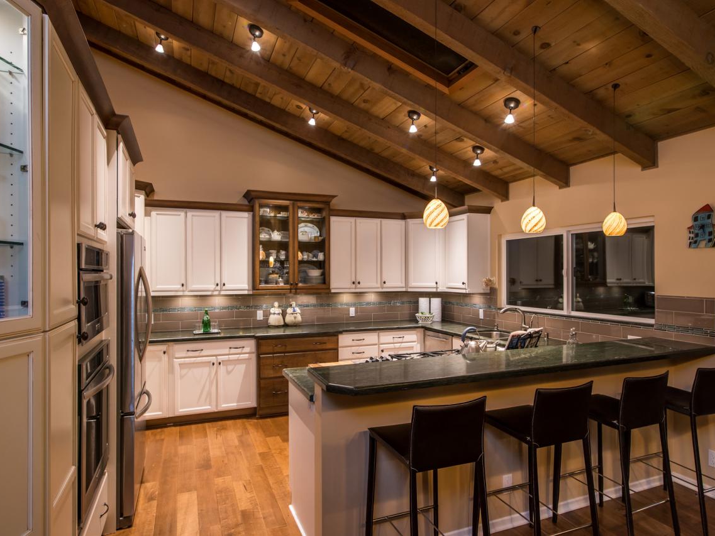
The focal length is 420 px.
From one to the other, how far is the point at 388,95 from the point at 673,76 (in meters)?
1.82

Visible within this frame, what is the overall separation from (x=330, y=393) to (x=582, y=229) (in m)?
3.04

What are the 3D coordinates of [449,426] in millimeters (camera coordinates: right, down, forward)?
(410, 706, 1863)

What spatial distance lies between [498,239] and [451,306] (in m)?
1.16

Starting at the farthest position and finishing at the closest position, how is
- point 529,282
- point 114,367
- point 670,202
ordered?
point 529,282
point 670,202
point 114,367

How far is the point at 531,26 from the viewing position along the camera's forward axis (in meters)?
2.44

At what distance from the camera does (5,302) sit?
1.13 m

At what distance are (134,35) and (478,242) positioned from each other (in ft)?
13.4

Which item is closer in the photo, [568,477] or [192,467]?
[568,477]

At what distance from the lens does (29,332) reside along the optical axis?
45.9 inches

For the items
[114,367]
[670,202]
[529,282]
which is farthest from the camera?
[529,282]

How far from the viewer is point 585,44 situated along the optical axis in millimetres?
2482

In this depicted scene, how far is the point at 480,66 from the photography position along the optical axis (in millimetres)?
2595

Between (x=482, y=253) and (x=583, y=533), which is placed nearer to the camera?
(x=583, y=533)

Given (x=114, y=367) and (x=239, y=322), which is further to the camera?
(x=239, y=322)

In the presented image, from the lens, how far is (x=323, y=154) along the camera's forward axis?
5.24m

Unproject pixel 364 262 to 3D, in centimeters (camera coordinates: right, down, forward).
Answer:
(8, -7, 511)

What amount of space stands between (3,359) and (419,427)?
147cm

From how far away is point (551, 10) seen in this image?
2292 millimetres

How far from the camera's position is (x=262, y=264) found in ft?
15.3

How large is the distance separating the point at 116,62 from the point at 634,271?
214 inches

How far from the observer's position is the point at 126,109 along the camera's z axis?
175 inches

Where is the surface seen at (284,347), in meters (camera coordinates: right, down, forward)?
(-0.78, 0.85, 4.41)
